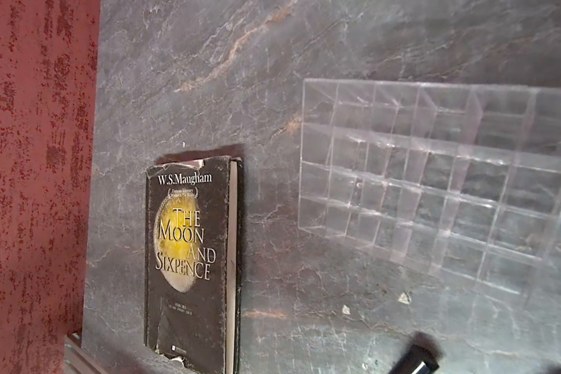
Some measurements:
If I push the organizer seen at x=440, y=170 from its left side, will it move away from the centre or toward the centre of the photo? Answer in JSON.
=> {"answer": "away from the centre"}
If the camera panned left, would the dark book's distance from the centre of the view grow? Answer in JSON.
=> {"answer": "no"}
